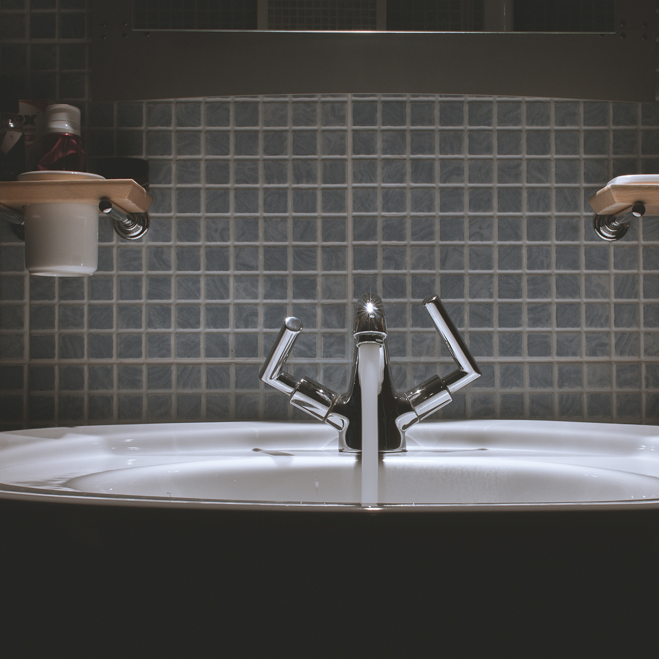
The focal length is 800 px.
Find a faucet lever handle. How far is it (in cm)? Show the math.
Pixel: (439, 385)
Endpoints: (420, 420), (443, 304)
Size in pixels = sqrt((443 - 420)^2 + (420 - 304)^2) = 118 px
True size ≈ 10.6 cm
Distance = focal length * true size / size in pixels = 800 * 10.6 / 118 = 71.9 cm
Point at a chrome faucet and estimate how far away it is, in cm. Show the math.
Pixel: (387, 396)
Endpoints: (263, 380), (478, 370)
Size in pixels = sqrt((478 - 263)^2 + (380 - 370)^2) = 215 px
True size ≈ 19.4 cm
Distance = focal length * true size / size in pixels = 800 * 19.4 / 215 = 72.2 cm
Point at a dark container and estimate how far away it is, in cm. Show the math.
Pixel: (123, 169)
Endpoints: (91, 163), (148, 174)
Size in pixels = sqrt((148 - 91)^2 + (174 - 163)^2) = 58 px
True size ≈ 5.5 cm
Distance = focal length * true size / size in pixels = 800 * 5.5 / 58 = 75.9 cm
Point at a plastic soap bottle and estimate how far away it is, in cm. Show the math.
Pixel: (63, 140)
Endpoints: (62, 104), (64, 171)
Size in pixels = sqrt((64 - 62)^2 + (171 - 104)^2) = 67 px
True size ≈ 6.2 cm
Distance = focal length * true size / size in pixels = 800 * 6.2 / 67 = 74.0 cm
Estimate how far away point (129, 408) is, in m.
0.78
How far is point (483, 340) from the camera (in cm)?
78.1
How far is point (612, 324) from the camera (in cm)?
78.3
